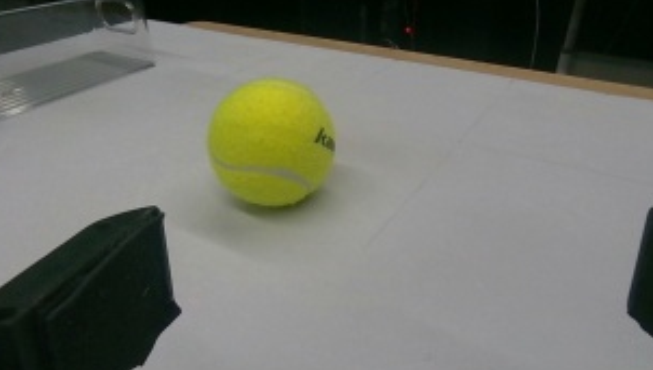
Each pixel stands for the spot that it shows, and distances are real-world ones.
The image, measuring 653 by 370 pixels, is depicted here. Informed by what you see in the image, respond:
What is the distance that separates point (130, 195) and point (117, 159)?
0.051m

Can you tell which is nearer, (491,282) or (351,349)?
(351,349)

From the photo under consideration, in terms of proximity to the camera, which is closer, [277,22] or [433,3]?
[277,22]

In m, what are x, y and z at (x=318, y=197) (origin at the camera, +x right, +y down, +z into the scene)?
(-0.004, 0.008, 0.265)

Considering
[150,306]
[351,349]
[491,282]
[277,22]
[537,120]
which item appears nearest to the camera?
[150,306]

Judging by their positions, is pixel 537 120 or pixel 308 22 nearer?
pixel 537 120

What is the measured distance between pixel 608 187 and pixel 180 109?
31.2 cm

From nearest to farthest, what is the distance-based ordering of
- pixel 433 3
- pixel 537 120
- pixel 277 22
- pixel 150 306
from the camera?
pixel 150 306, pixel 537 120, pixel 277 22, pixel 433 3

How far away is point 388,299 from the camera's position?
0.195 m

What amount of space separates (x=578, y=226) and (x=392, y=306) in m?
0.113

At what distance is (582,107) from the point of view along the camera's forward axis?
36.1 cm

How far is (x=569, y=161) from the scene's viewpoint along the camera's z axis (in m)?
0.289

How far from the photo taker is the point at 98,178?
0.294m

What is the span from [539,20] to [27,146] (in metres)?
1.513

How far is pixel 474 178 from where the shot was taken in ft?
0.903

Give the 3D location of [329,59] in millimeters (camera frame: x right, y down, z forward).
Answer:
(4, -128, 489)

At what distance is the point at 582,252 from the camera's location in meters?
0.215

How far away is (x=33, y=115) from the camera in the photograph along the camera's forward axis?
383 millimetres

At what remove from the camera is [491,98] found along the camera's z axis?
38.2 cm

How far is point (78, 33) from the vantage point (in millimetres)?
414

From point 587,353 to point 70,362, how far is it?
171mm

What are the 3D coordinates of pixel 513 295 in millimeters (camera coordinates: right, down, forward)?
(80, 47, 193)

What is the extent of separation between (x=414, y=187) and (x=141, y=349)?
0.210 m
